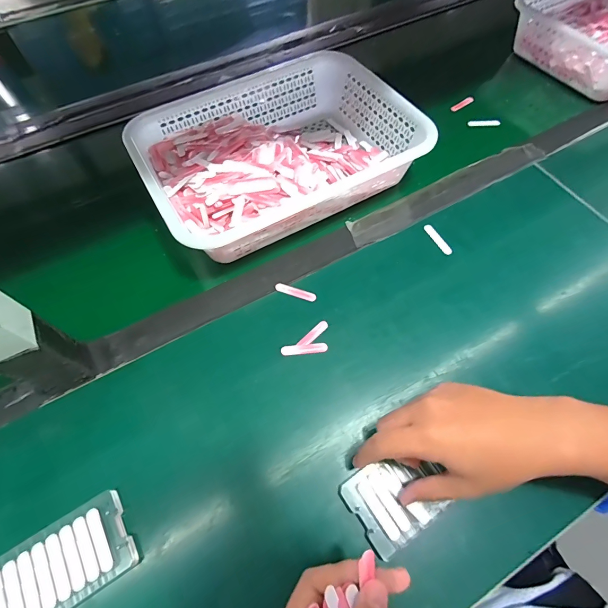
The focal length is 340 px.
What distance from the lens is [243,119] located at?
540 millimetres

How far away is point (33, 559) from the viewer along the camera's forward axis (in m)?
0.294

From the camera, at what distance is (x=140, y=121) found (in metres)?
0.476

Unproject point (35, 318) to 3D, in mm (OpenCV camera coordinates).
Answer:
(-245, 13, 314)

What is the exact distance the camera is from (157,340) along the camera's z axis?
39.7 centimetres

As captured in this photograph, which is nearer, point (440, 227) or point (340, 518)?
point (340, 518)

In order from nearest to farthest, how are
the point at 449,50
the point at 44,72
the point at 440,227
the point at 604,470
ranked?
the point at 604,470 → the point at 440,227 → the point at 449,50 → the point at 44,72

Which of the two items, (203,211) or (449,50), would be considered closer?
(203,211)

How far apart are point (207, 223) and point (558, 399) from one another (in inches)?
15.41

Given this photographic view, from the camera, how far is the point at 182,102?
495mm

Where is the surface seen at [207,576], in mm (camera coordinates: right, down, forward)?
(-83, 233, 295)

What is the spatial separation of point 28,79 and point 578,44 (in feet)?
4.051

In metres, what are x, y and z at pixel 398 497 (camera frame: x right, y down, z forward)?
(0.084, 0.172, 0.306)

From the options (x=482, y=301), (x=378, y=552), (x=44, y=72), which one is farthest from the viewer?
(x=44, y=72)

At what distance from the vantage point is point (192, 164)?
1.497 ft

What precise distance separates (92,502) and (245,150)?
1.403 ft

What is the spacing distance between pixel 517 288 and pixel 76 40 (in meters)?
2.321

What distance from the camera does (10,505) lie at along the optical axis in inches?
13.04

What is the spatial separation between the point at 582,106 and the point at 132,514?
35.72 inches

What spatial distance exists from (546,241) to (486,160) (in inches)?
6.42

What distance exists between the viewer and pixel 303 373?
0.379 meters

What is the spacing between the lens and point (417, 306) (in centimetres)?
41.6

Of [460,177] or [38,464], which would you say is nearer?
[38,464]
